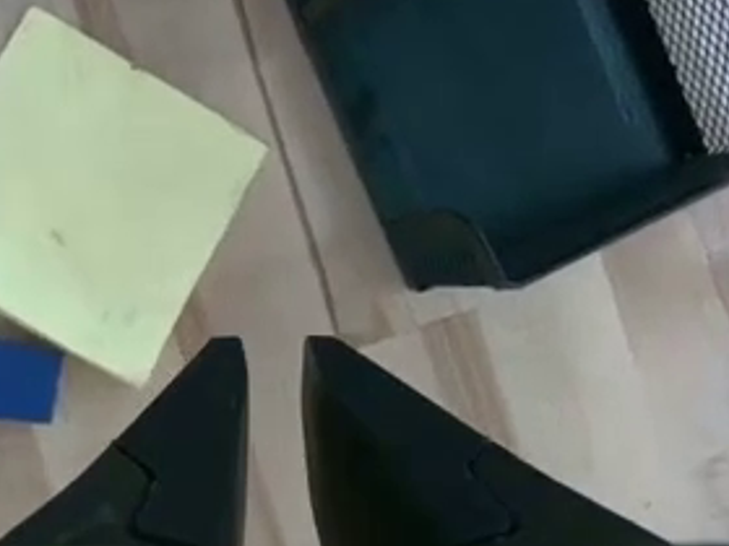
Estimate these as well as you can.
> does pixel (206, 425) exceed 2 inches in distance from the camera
yep
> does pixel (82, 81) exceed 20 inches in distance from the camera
nope
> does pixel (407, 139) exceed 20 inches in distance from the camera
nope
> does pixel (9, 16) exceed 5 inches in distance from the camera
yep
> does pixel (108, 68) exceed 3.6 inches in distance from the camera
yep
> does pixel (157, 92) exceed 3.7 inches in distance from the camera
yep
